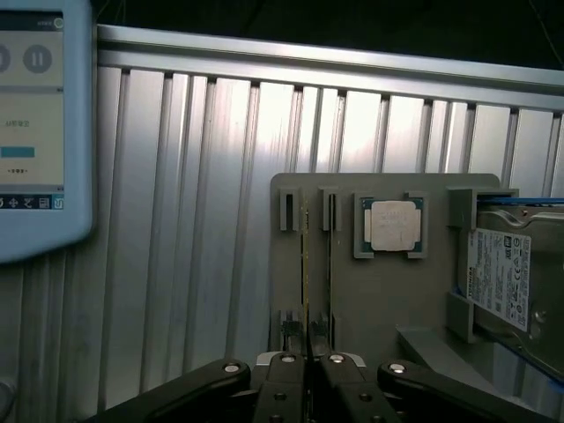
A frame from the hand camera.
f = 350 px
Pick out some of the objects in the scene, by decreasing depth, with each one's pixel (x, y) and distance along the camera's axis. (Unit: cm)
1. light blue tablet device: [48, 47]; 28.6 cm
2. silver hard drive: [515, 264]; 23.3 cm

